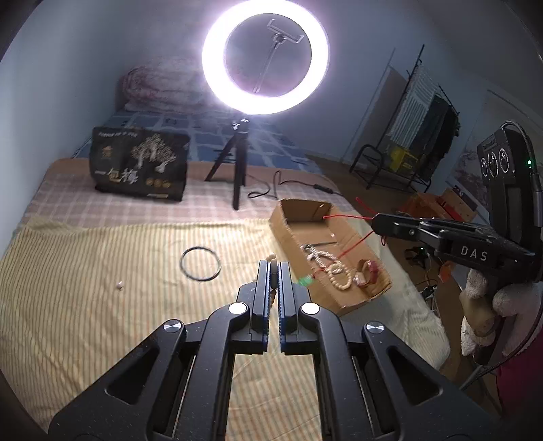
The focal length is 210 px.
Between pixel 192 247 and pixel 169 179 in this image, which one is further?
pixel 169 179

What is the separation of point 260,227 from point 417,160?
248.1 cm

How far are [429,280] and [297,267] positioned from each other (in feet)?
4.19

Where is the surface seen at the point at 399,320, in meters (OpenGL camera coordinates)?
(0.280, -0.232, -0.352)

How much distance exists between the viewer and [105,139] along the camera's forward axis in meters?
0.31

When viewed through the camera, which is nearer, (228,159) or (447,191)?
(228,159)

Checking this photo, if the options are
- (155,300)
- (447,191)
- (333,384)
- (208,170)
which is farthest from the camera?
(447,191)

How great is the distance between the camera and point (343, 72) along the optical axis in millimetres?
1566

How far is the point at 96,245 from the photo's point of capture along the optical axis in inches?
10.39

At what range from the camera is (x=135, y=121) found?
2.447ft

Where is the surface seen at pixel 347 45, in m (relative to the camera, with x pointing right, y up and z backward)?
(0.695, 1.551, -1.367)

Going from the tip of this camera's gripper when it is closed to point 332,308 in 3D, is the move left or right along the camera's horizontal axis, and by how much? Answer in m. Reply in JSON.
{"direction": "right", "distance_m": 0.093}

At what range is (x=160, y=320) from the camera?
23.2cm

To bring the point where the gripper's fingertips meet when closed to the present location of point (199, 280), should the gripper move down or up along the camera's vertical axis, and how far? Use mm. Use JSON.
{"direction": "down", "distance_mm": 70}

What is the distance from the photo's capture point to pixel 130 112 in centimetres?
81.6

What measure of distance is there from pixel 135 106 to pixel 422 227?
1228 millimetres

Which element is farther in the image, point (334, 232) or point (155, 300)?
point (334, 232)

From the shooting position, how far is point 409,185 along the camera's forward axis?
2.73 m

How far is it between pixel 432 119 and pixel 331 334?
260.8 centimetres

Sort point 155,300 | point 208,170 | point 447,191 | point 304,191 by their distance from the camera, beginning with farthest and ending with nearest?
point 447,191, point 304,191, point 208,170, point 155,300

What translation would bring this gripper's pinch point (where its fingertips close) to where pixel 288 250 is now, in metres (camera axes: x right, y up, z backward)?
(0.032, -0.034, -0.257)

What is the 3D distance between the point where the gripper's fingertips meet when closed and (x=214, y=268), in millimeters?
234

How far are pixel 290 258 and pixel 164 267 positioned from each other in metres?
0.23

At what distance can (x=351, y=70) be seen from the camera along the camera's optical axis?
1566 mm

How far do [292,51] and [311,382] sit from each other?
1.886 feet

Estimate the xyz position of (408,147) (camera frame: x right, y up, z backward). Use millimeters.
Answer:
(1546, 760, -1925)

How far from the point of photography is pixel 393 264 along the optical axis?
19.79 inches
